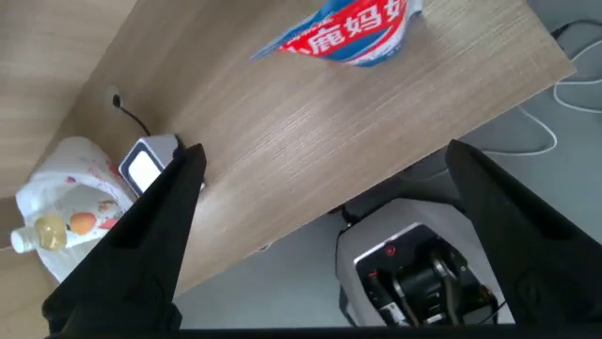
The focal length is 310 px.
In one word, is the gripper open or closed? Open
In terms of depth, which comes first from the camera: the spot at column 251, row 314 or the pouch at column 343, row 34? The pouch at column 343, row 34 is closest.
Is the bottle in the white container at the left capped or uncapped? Capped
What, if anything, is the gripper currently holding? Nothing
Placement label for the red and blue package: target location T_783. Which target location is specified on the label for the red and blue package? T_783
